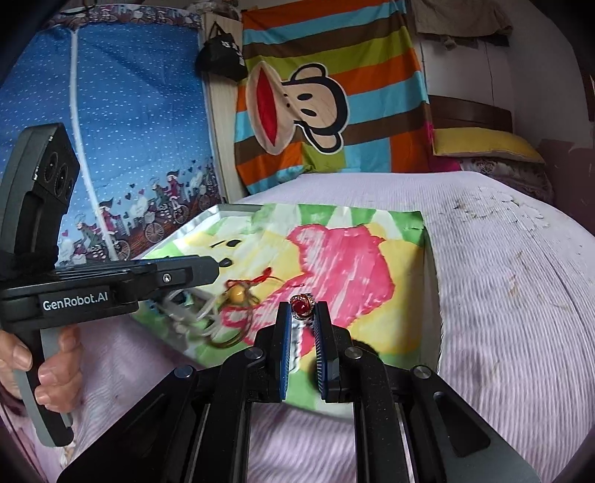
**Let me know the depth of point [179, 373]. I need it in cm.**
6.3 cm

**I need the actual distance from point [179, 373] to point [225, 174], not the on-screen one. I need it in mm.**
1448 mm

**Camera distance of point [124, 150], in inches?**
26.0 in

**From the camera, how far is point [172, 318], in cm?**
17.8 cm

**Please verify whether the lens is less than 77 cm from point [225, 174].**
No

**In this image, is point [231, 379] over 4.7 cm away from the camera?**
Yes

